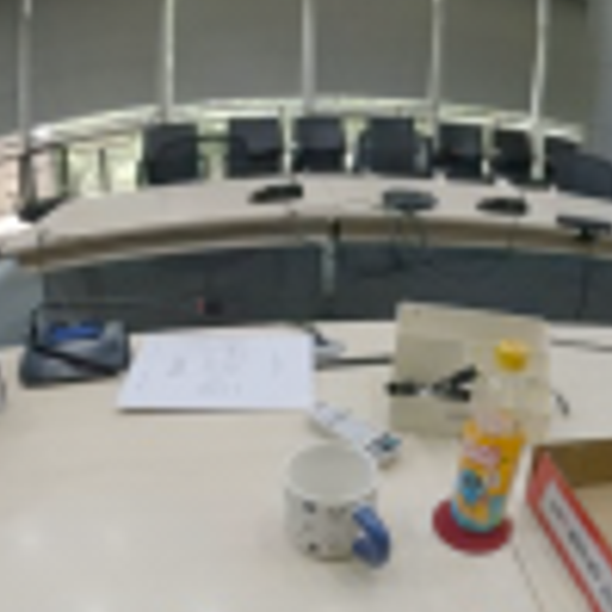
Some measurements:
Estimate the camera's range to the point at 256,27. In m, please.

4.806 m

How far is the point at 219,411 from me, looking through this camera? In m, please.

0.754 m

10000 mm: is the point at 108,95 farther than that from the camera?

No

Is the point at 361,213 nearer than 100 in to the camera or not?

Yes

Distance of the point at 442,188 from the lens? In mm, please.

2571 mm

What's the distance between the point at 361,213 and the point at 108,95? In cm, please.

386.1 cm

